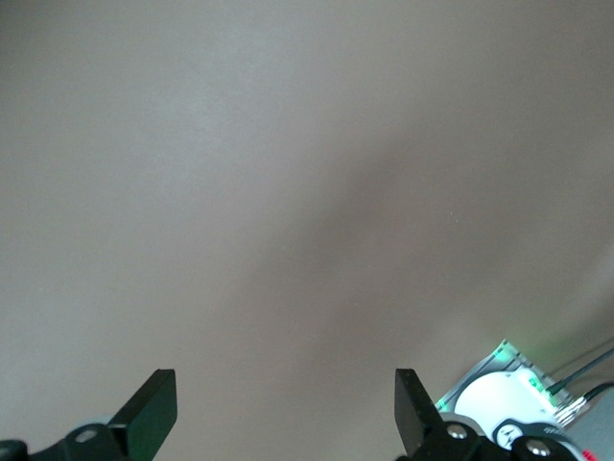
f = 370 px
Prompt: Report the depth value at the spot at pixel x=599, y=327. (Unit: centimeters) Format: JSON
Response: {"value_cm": 65.8}

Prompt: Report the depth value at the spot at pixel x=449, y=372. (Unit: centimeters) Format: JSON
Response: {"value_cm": 64.6}

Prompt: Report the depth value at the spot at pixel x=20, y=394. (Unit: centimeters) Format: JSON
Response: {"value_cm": 56.6}

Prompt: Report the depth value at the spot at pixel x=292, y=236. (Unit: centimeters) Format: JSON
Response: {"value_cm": 55.1}

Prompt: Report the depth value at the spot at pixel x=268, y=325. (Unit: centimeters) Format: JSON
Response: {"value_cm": 58.4}

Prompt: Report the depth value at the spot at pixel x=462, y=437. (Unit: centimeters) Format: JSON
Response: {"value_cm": 10.0}

